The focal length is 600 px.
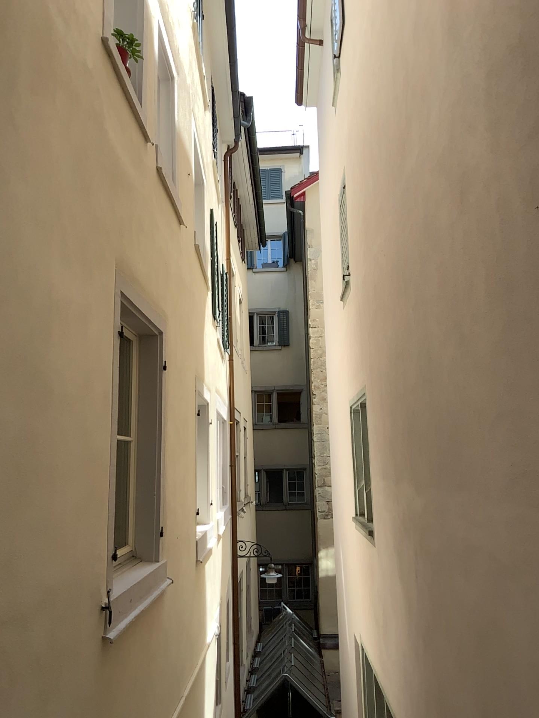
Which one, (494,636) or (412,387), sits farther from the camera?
(412,387)

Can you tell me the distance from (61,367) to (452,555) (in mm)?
1963

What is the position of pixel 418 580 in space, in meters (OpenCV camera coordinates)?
(0.88, 1.33, 3.57)

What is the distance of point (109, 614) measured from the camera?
2939 millimetres

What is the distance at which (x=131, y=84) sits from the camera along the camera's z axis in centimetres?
340

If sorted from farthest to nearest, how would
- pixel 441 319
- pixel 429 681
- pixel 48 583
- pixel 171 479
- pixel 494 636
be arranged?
1. pixel 171 479
2. pixel 429 681
3. pixel 441 319
4. pixel 494 636
5. pixel 48 583

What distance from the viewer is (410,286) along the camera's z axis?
3.54m

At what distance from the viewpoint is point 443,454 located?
2.93 meters

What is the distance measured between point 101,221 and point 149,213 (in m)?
1.04

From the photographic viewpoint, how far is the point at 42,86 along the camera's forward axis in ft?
7.02

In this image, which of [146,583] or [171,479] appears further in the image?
[171,479]

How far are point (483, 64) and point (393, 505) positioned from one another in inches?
120

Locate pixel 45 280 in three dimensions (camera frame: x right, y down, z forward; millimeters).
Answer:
(-812, -276, 2158)

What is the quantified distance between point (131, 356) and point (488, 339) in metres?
2.50

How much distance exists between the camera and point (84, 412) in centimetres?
257

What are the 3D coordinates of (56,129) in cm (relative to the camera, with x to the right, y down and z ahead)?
(-81, -87, 228)

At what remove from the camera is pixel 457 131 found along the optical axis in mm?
2523

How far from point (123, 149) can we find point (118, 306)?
2.77ft

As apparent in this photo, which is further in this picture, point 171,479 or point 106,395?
point 171,479

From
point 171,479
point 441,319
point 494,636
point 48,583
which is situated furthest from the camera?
point 171,479

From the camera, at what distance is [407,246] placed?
3.59 meters

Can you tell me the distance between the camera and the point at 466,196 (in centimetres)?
243

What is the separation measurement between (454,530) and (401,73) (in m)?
2.59
